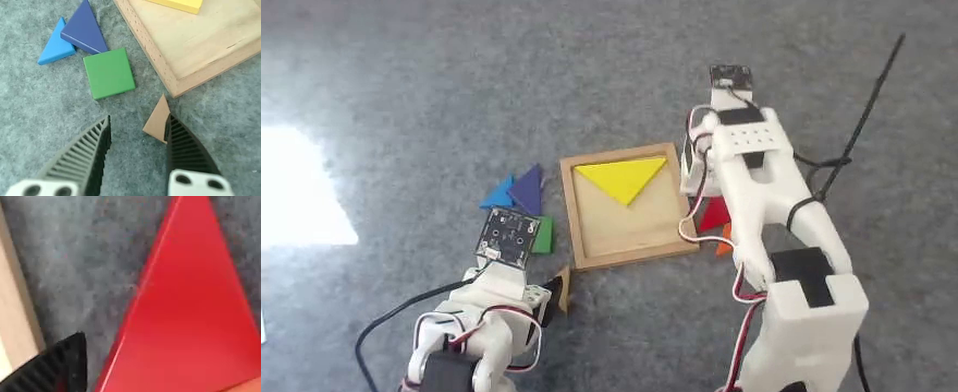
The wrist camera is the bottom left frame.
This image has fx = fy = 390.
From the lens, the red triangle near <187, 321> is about 0.116m away.
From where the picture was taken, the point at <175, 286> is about 0.112m away.
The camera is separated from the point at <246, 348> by 0.123m.
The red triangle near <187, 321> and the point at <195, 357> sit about 0.012m from each other.
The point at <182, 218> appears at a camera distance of 0.106m.
